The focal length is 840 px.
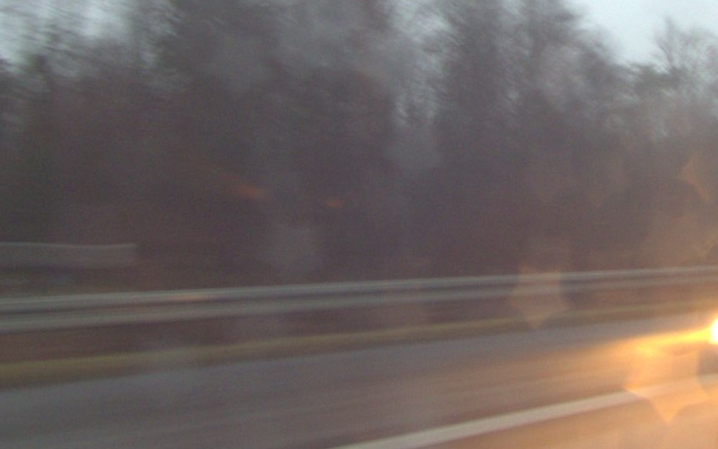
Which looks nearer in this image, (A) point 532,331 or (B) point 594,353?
(B) point 594,353

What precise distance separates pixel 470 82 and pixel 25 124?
1909 centimetres

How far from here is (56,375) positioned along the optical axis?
28.4 feet

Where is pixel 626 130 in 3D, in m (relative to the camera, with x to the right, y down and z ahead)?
(15.90, -5.33, 48.20)

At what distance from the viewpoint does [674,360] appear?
29.8 feet

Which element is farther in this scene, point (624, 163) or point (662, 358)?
point (624, 163)

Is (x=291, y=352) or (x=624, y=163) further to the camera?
(x=624, y=163)

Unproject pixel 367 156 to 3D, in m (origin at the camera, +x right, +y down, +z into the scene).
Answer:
(0.38, -2.66, 34.05)

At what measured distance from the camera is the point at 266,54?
32841mm

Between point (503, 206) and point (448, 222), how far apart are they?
6057 millimetres

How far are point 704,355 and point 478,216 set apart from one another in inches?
843

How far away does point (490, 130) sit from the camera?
3628 cm

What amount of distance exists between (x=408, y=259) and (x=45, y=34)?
848 inches

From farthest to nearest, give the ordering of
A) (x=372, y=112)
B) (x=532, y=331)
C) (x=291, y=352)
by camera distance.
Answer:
(x=372, y=112) > (x=532, y=331) > (x=291, y=352)

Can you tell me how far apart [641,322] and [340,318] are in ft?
18.7

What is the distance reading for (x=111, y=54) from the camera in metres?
33.2

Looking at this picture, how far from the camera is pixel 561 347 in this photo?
10351 millimetres

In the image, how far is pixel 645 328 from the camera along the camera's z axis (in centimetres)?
1205

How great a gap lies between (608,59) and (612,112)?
399cm

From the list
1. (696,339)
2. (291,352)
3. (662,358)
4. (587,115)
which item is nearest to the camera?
(662,358)

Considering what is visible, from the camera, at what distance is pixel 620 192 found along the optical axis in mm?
47103

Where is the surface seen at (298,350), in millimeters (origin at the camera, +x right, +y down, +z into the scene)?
(-697, 1455, 10169)

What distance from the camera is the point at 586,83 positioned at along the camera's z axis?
48130 millimetres
